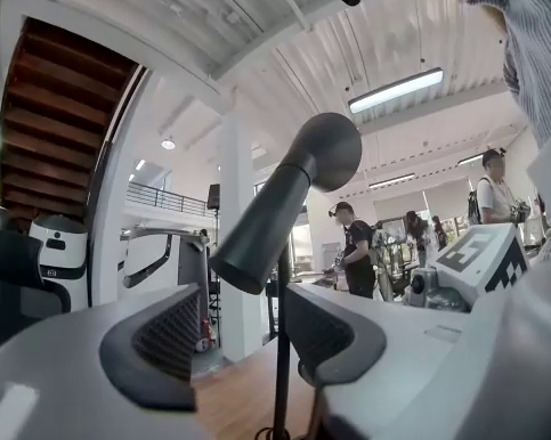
[INFO] the point at x=115, y=212 z distance from camera: 715 mm.
[INFO] the point at x=260, y=315 depth estimate: 1270 mm.
[INFO] further back: the point at x=321, y=187 or the point at x=144, y=100: The point at x=144, y=100.
[INFO] closer to camera (the point at x=231, y=98 vs the point at x=203, y=59): The point at x=203, y=59.
[INFO] measured distance the point at x=321, y=187 to the point at x=144, y=100: 1487 mm.
[INFO] the point at x=244, y=325 z distance from camera: 1116 mm.
[INFO] d(the point at x=244, y=325, the point at x=260, y=315): 182 mm.
